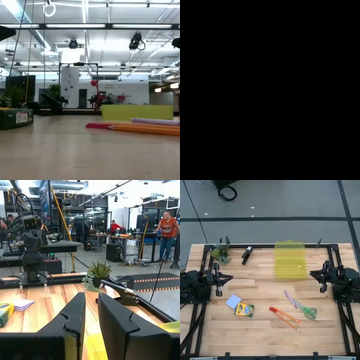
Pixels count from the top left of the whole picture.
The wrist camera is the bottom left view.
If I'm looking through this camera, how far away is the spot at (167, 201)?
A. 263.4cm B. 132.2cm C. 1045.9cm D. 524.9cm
D
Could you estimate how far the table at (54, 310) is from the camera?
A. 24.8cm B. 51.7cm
B
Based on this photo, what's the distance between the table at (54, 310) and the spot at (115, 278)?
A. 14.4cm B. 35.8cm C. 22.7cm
B
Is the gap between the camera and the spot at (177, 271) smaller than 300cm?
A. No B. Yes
A
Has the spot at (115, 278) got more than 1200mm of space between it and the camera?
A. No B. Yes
A
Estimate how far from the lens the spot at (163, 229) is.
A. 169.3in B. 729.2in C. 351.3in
A
